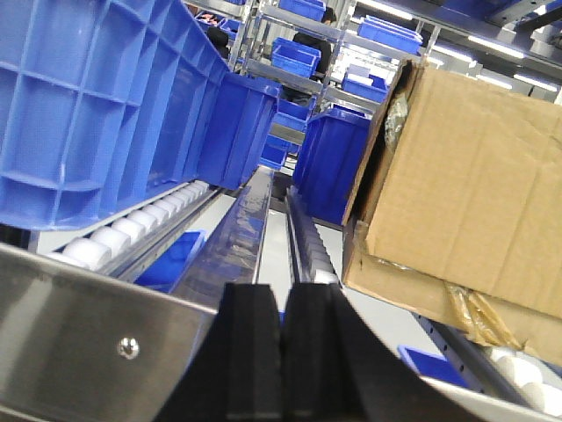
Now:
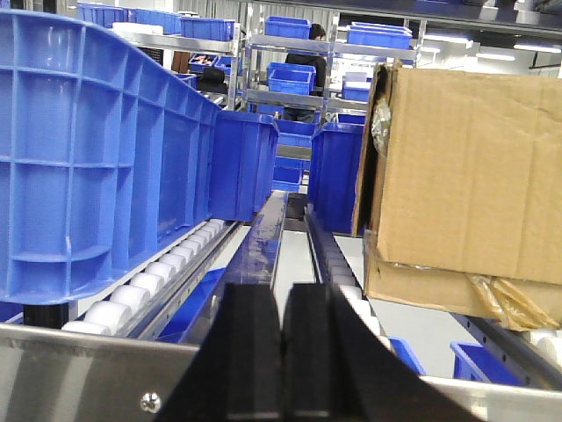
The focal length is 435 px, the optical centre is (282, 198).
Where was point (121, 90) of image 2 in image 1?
[146, 23]
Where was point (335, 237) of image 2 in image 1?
[314, 224]
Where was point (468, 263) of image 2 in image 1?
[449, 272]
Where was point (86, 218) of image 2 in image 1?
[85, 149]
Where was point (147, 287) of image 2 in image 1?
[130, 233]
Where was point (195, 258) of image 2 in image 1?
[177, 216]
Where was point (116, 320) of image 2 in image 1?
[95, 260]
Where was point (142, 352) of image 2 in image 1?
[129, 296]
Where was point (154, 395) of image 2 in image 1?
[132, 341]
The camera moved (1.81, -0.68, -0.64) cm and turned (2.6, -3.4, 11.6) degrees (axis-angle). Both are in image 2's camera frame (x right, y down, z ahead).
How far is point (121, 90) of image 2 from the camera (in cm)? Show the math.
Match in image 1: (146, 23)
Lens distortion: small
With the camera's turn undone = (146, 23) rotated by (-2.6, 3.4, -11.6) degrees = (146, 75)
Parallax in x = 146 - 121 = 25 px
Pixels from centre = 146 - 282 = -136 px
Depth = (focal length * move right - pixels from centre * move ahead) / parallax = (435 * 1.81 - (-136) * (-0.64)) / 25 = (787.35 - 87.04) / 25 = 700.31 / 25 = 28.0 cm
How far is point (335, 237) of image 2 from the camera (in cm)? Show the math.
Match in image 1: (314, 224)
Lens distortion: small
With the camera's turn undone = (314, 224) rotated by (-2.6, 3.4, -11.6) degrees = (347, 234)
Parallax in x = 347 - 335 = 12 px
Pixels from centre = 347 - 282 = 65 px
Depth = (focal length * move right - pixels from centre * move ahead) / parallax = (435 * 1.81 - 65 * (-0.64)) / 12 = (787.35 - (-41.6)) / 12 = 828.95 / 12 = 69.1 cm
